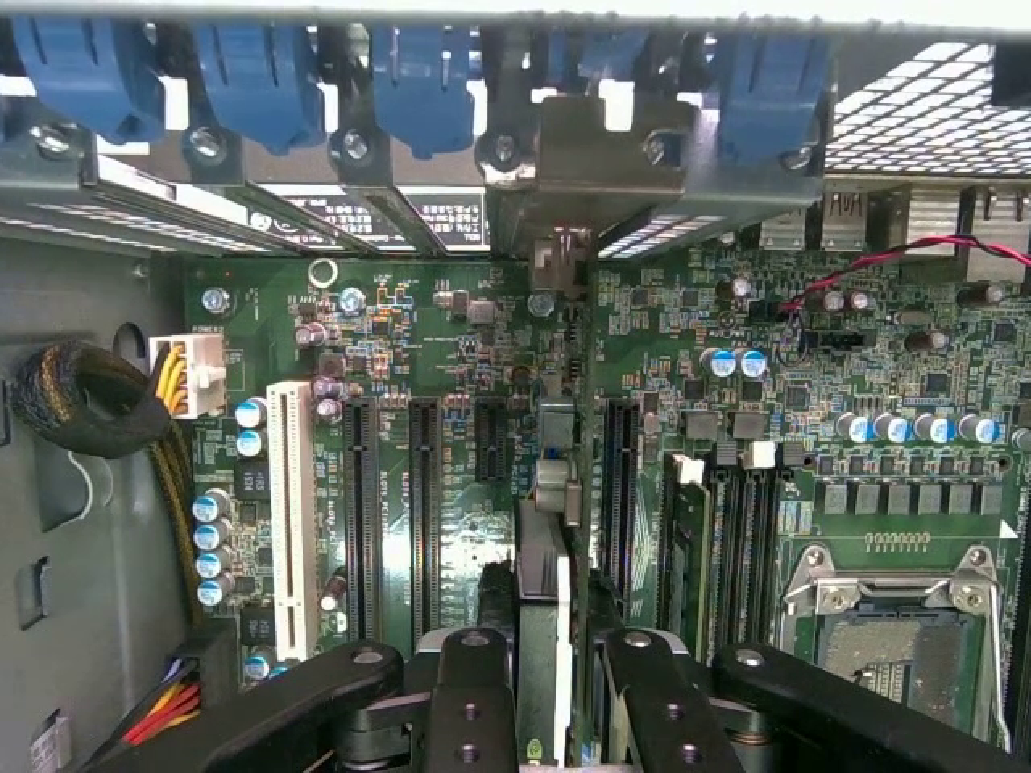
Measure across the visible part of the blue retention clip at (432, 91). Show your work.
True size ~ 1.1 cm
Edge pixels: (374, 94), (465, 90)
Size in pixels = sqrt((465 - 374)**2 + (94 - 90)**2) = 91 px
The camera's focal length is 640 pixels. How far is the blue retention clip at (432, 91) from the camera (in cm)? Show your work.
Distance = focal length * true size / size in pixels = 640 * 1.1 / 91 = 7.7 cm
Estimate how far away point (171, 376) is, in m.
0.170
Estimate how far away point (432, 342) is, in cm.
19.8
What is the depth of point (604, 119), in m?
0.086
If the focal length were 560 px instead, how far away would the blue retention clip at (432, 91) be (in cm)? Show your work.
Distance = focal length * true size / size in pixels = 560 * 1.1 / 91 = 6.8 cm
